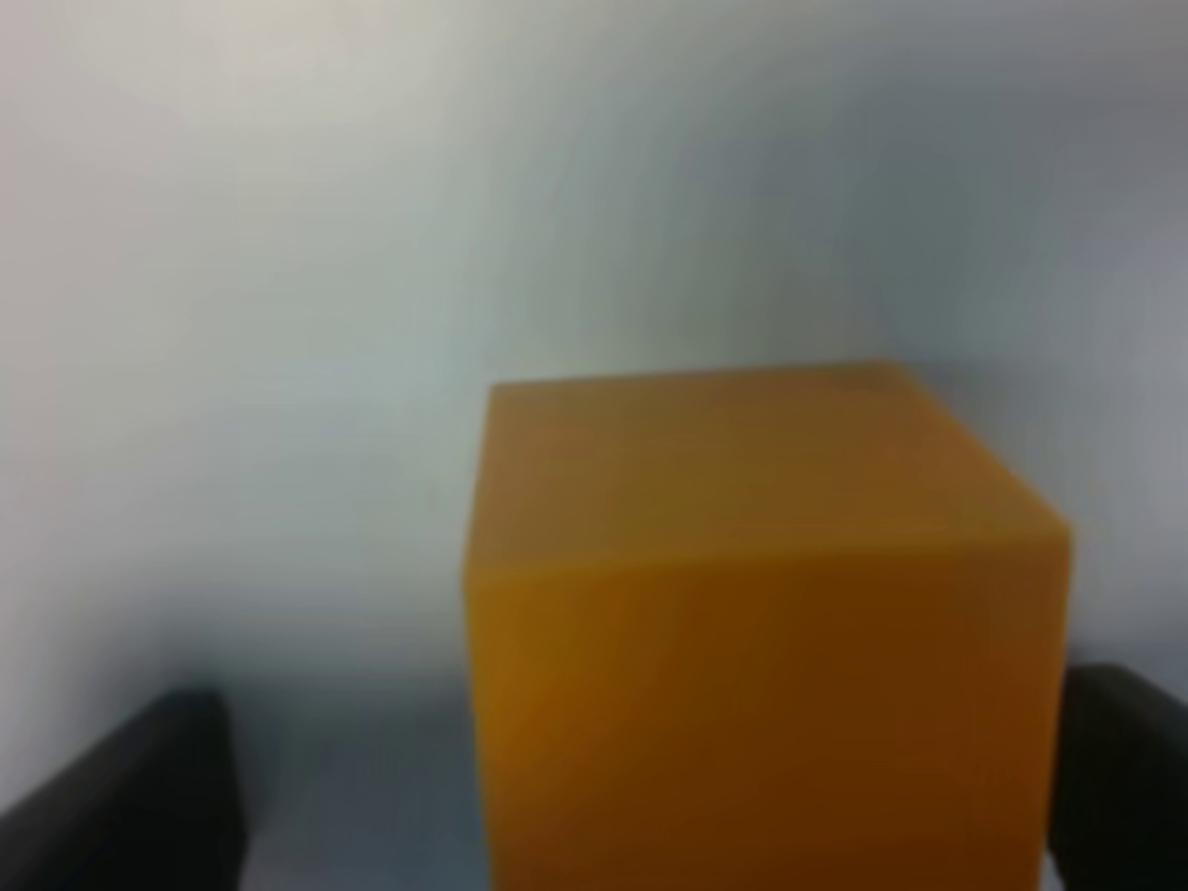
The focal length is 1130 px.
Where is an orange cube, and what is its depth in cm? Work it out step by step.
Position in the image: (761, 632)
Edge pixels: (468, 627), (1066, 627)
Apparent span = 1066 − 468 = 598 px
Physical span ≈ 4.6 cm
Distance from the camera = focal length × physical span ÷ apparent span = 1130 × 4.6 ÷ 598 = 8.7 cm
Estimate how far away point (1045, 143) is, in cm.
12.3
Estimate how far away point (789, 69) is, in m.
0.117
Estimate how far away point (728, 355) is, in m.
0.127
